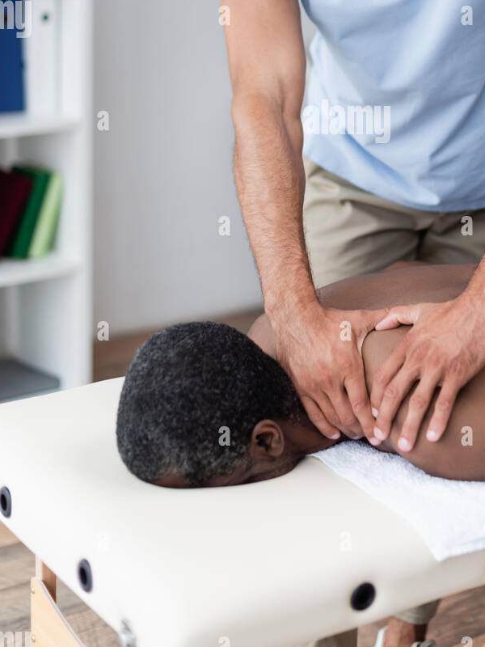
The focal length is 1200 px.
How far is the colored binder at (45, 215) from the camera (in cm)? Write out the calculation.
Opposite edges: (59, 174), (35, 259)
Actual span ≈ 21.4 cm
Span in pixels = √((59 − 35)² + (259 − 174)²) = 88 px
Depth = focal length × actual span / span in pixels = 1200 × 21.4 / 88 = 291.8 cm
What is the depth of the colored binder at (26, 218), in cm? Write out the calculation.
Opposite edges: (33, 167), (23, 259)
Actual span ≈ 22.3 cm
Span in pixels = √((33 − 23)² + (259 − 167)²) = 93 px
Depth = focal length × actual span / span in pixels = 1200 × 22.3 / 93 = 287.7 cm
